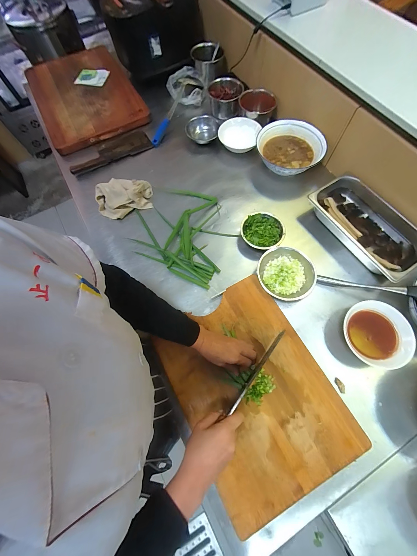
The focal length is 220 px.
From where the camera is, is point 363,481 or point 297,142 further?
point 297,142

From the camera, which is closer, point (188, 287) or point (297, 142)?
point (188, 287)

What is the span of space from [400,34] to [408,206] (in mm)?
973

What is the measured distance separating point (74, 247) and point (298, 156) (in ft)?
2.421

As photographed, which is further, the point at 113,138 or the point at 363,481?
the point at 113,138

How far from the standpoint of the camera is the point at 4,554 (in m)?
0.127

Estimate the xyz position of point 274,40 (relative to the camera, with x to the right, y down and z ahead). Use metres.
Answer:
(0.222, -0.802, 0.740)

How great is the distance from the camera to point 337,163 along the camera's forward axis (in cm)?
71.8

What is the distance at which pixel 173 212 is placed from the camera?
71.6 cm

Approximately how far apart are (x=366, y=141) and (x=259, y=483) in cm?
89.5

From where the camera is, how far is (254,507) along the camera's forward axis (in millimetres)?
434

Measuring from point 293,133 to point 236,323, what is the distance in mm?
691

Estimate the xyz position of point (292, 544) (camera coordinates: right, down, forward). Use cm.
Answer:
(39.6, 126.5, 103.6)

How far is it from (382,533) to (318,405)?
257 millimetres

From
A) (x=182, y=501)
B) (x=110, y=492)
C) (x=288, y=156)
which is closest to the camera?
(x=110, y=492)

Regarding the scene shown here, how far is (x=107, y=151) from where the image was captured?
81.6cm

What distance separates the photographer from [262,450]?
465mm

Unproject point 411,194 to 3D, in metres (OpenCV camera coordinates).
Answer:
(0.552, -0.225, 0.593)

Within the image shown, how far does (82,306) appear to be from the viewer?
22.6 centimetres

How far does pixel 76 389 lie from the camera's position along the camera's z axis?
0.186 metres

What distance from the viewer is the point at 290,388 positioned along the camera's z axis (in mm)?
502

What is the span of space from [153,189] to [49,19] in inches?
75.11

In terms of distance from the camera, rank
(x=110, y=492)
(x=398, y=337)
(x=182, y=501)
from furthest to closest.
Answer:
(x=398, y=337), (x=182, y=501), (x=110, y=492)
